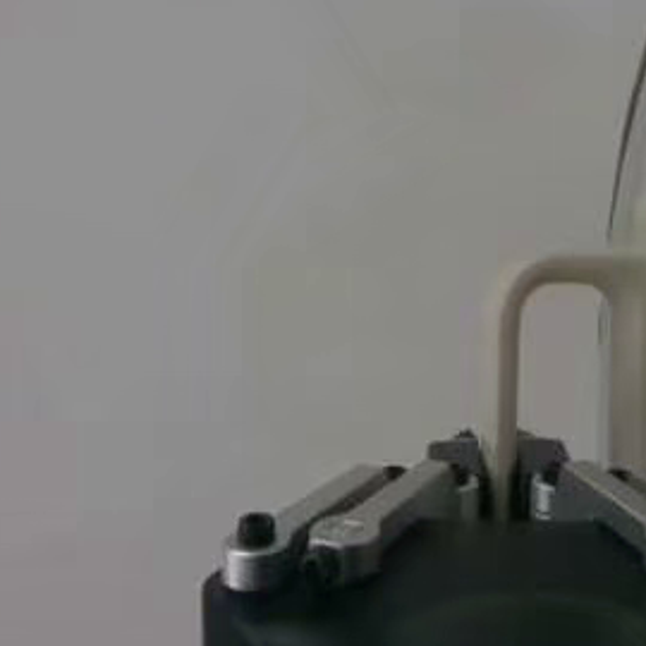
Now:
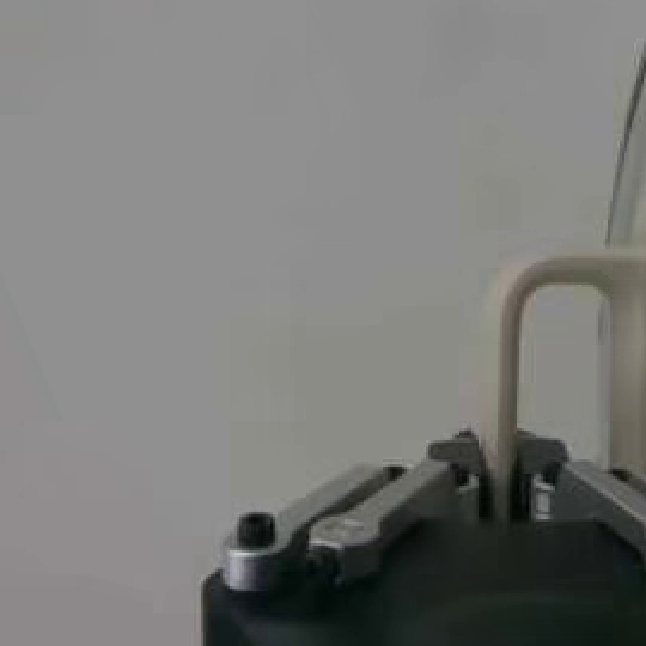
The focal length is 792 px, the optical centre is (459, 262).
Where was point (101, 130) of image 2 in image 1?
out of view
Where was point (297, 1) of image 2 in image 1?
out of view
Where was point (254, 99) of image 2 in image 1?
out of view
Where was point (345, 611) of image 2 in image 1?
on the gripper
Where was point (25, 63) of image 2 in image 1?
out of view
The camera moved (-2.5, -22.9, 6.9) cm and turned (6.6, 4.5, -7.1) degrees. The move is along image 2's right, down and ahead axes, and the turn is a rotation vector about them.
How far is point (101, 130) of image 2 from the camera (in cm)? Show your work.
In image 1: out of view, so can't triangulate
Depth by eye ≈ 52.9 cm
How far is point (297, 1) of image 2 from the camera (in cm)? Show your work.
In image 1: out of view, so can't triangulate
Depth by eye ≈ 52.9 cm
